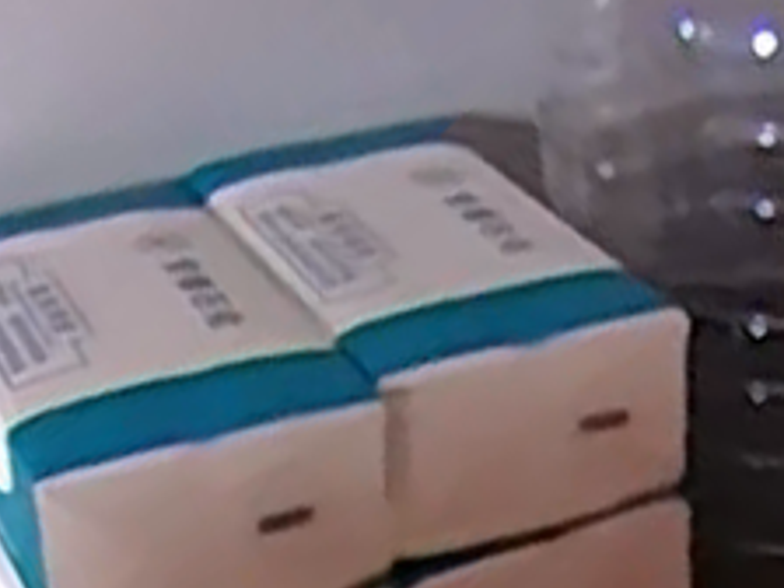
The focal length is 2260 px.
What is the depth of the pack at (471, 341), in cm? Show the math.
Endpoints: (373, 131), (588, 518)
Real size ≈ 12.9 cm
Size in the image = √((588 - 373)² + (518 - 131)²) = 443 px
Distance from the camera = focal length · real size / size in the image = 2260 · 12.9 / 443 = 65.8 cm
